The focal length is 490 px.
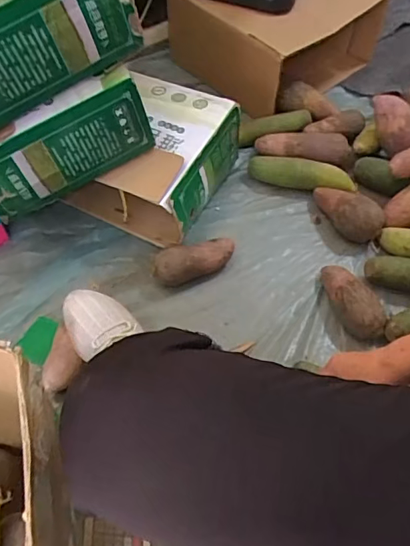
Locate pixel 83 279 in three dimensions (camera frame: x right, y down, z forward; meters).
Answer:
(-0.205, 0.010, 0.820)

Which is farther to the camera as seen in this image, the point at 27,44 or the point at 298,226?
the point at 298,226

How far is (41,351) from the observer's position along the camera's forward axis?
2.478ft

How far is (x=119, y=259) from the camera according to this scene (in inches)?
34.01

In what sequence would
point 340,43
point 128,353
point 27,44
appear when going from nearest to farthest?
point 128,353
point 27,44
point 340,43

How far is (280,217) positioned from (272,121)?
24.1cm

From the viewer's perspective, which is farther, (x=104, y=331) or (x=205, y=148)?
(x=205, y=148)

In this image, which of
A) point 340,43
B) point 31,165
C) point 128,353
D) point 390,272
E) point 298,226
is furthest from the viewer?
point 340,43

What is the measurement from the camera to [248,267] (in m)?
0.846

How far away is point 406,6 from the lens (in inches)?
54.31

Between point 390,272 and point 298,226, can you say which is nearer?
point 390,272

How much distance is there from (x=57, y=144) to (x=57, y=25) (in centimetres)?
16.0

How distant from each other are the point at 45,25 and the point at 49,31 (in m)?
0.012

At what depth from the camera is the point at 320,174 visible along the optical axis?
0.947 m

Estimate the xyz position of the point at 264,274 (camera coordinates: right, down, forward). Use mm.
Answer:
(103, 2, 841)

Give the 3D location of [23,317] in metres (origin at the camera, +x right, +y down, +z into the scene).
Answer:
(-0.295, 0.073, 0.788)

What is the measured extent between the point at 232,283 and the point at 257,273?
0.164 ft

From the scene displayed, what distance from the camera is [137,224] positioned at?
88.5cm

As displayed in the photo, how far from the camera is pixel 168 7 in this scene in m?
1.150

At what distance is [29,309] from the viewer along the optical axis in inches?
31.19

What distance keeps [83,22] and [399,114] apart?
607 mm

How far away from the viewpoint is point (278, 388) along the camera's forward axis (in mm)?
293

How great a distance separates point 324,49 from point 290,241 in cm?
55.2
